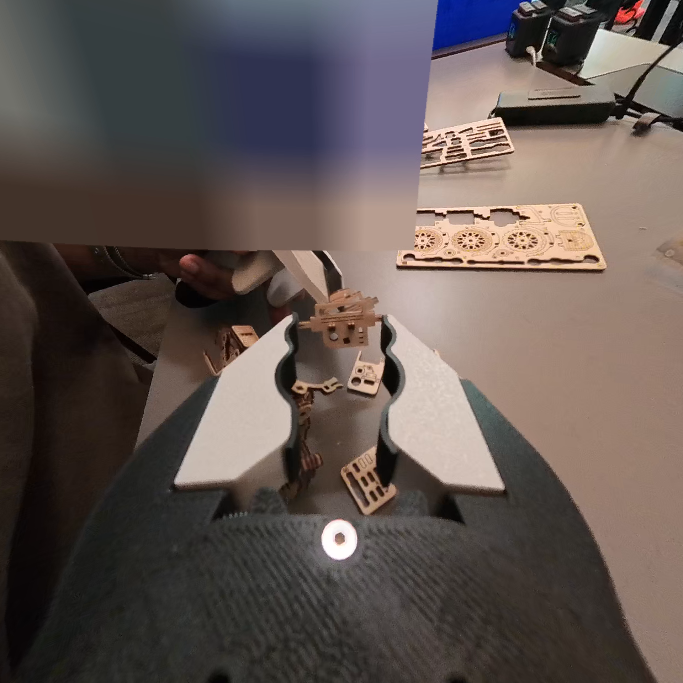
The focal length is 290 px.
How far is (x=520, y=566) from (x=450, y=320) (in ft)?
0.643

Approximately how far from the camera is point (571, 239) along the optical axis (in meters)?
0.251

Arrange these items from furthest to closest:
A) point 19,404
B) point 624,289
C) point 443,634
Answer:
1. point 624,289
2. point 19,404
3. point 443,634

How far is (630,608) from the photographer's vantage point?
12.5 cm

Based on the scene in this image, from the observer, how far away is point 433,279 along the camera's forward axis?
0.253 m

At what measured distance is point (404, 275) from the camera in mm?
261

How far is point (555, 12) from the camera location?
478 mm

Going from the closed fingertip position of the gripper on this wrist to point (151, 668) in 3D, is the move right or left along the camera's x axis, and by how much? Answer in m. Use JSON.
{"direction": "left", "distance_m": 0.025}

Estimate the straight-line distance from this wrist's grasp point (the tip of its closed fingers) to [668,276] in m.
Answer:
0.259

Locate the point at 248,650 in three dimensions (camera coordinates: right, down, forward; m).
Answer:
(-0.013, 0.042, 0.039)

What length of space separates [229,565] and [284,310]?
0.195 metres

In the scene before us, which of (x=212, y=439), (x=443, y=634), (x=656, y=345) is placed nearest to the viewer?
(x=443, y=634)

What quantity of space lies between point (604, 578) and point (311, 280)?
5.94 inches

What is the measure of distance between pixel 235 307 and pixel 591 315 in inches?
11.46

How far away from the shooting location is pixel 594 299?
0.711ft

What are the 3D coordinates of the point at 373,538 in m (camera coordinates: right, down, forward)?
(0.006, 0.034, 0.050)

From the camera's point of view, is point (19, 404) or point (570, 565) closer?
point (570, 565)

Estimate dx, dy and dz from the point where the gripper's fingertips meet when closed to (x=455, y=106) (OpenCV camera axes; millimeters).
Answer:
(179, -353, 295)

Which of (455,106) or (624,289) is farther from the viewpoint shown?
(455,106)

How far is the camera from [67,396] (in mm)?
195

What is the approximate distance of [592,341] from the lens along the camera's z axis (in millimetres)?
198

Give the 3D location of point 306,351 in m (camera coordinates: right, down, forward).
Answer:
(-0.029, 0.008, 0.231)

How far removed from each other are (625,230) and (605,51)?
48.4cm

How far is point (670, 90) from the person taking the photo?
370 mm

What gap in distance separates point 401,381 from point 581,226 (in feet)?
0.923

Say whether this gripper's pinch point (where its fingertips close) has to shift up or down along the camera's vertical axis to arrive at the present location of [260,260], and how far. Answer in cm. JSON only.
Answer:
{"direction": "up", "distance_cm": 3.8}

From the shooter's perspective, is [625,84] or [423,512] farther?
[625,84]
